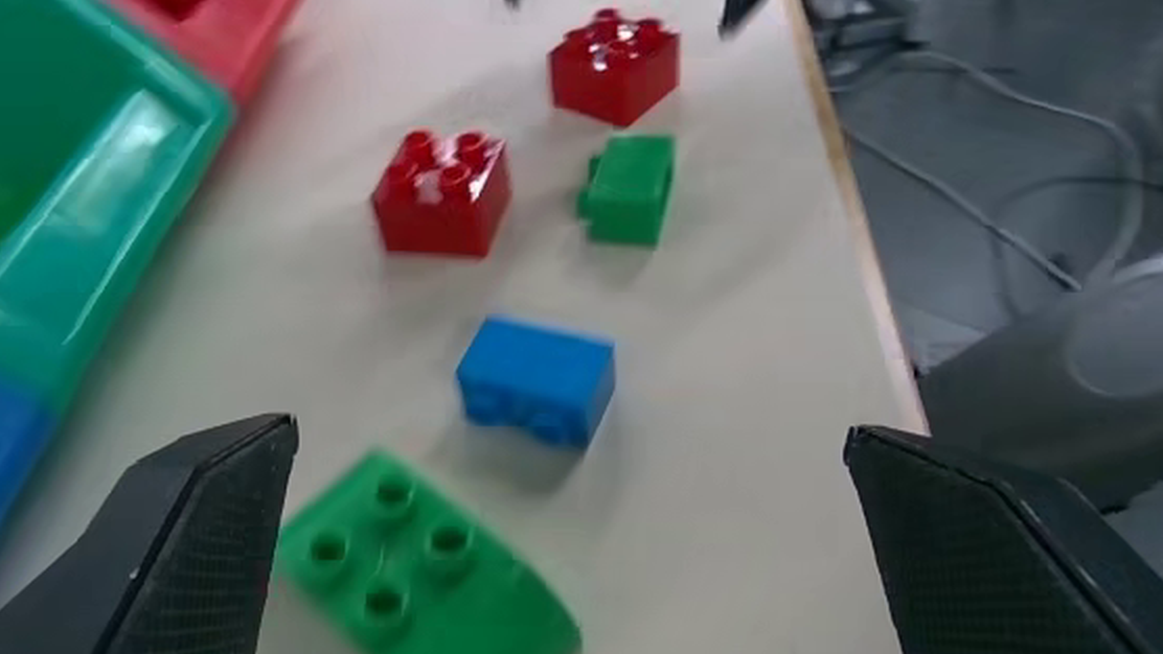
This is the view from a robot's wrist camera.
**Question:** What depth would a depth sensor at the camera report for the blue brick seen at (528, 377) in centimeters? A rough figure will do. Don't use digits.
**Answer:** Nineteen centimetres.

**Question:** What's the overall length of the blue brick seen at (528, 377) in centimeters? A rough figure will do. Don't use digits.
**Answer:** Three centimetres.

